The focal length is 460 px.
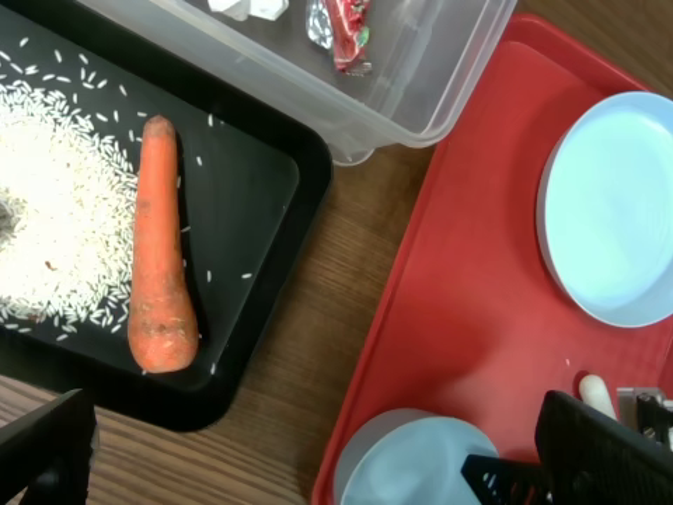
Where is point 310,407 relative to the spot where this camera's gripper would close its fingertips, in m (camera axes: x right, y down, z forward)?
(-0.014, 0.073, 0.217)

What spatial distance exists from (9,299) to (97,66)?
143mm

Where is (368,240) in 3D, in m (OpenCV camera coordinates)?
(0.022, -0.008, 0.320)

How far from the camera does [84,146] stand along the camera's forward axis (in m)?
0.26

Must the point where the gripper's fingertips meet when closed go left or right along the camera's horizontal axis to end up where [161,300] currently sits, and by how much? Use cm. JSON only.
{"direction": "left", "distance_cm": 9.1}

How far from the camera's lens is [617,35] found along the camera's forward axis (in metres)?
0.38

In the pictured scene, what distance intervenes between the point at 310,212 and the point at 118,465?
0.20 meters

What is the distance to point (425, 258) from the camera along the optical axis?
33.2cm

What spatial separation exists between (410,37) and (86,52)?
0.21 m

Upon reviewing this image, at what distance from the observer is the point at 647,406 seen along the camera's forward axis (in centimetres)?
26.2

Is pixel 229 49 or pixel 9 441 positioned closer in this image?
pixel 9 441

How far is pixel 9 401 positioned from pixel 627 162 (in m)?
0.48

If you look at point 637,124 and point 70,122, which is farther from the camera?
point 637,124

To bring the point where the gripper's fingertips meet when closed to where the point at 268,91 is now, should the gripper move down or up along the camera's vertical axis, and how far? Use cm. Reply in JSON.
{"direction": "up", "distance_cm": 11.9}

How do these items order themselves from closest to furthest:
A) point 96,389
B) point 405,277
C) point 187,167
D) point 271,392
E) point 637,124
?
point 96,389 → point 187,167 → point 271,392 → point 405,277 → point 637,124

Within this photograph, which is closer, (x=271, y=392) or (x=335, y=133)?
(x=335, y=133)

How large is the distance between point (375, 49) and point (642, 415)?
277mm

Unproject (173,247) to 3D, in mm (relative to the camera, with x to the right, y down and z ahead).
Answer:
(-93, -3, 256)

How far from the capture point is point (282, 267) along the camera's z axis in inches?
11.02

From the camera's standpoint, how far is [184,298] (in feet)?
0.83

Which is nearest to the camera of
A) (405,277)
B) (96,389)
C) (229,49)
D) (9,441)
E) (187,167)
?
(9,441)

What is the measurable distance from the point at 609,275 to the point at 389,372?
0.21 meters

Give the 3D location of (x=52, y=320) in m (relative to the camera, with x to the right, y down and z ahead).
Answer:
(-0.165, 0.039, 0.256)

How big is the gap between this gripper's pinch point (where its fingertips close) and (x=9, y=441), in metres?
0.05

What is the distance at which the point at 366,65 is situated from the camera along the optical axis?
287 mm

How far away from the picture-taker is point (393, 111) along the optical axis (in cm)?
31.2

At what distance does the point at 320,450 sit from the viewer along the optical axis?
12.43 inches
